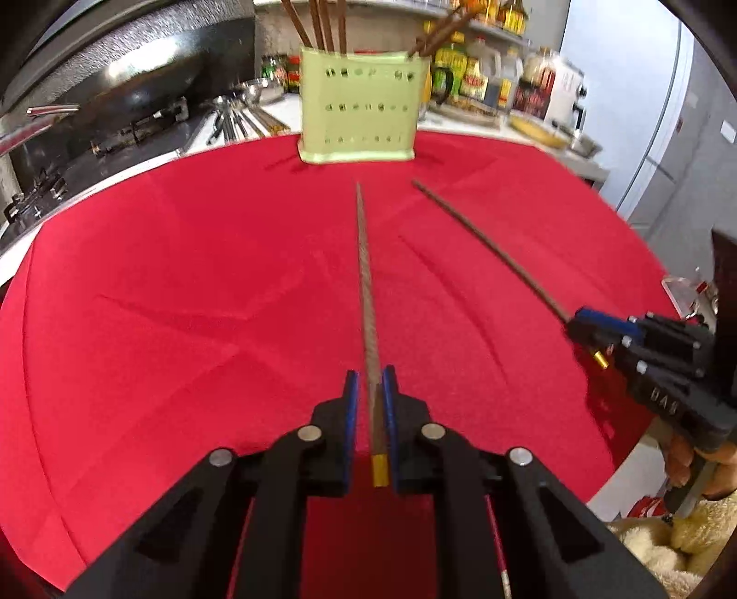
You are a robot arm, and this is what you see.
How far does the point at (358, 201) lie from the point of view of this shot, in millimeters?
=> 240 mm
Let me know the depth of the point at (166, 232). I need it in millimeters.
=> 201 mm
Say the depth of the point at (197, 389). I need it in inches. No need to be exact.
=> 5 in
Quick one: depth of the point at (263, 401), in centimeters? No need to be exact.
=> 13 cm
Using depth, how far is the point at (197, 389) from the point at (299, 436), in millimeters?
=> 93 mm
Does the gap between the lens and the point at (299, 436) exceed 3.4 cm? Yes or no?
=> yes
